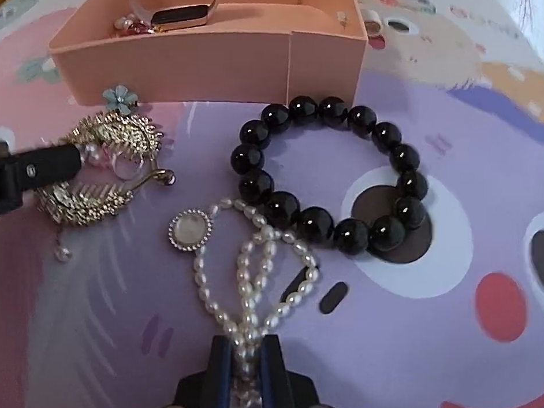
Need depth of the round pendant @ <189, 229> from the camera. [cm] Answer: 15.4 cm.
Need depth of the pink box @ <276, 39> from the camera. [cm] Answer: 14.4 cm.
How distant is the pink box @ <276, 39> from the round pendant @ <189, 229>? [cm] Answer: 9.8 cm.
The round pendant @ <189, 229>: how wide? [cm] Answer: 1.9 cm.
